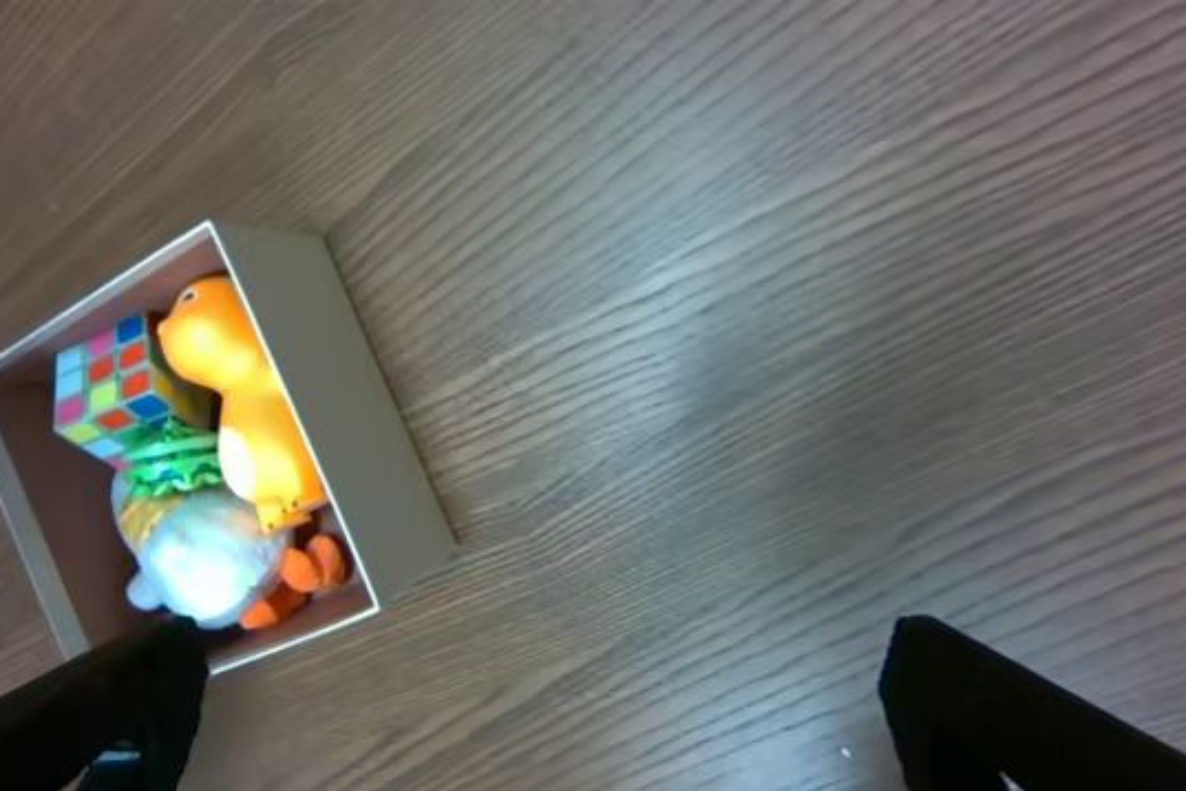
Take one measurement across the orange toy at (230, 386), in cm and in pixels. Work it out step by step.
Actual size ≈ 13.4 cm
Opposite edges: (185, 289), (296, 525)
Size in the image = sqrt((296 - 185)^2 + (525 - 289)^2) = 261 px
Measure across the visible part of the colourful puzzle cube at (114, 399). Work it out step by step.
Actual size ≈ 6.3 cm
Opposite edges: (58, 430), (169, 370)
Size in the image = sqrt((169 - 58)^2 + (430 - 370)^2) = 126 px
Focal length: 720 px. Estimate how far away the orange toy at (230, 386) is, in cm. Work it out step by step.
Distance = focal length * actual size / size in the image = 720 * 13.4 / 261 = 37.0 cm
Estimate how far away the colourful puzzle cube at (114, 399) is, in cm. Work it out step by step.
Distance = focal length * actual size / size in the image = 720 * 6.3 / 126 = 36.0 cm
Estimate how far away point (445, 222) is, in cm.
38.5
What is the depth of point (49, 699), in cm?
6.9
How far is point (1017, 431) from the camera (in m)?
0.317
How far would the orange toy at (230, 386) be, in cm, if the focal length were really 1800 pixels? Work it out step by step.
Distance = focal length * actual size / size in the image = 1800 * 13.4 / 261 = 92.4 cm
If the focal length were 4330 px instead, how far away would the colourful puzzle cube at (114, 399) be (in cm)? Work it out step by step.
Distance = focal length * actual size / size in the image = 4330 * 6.3 / 126 = 216.5 cm
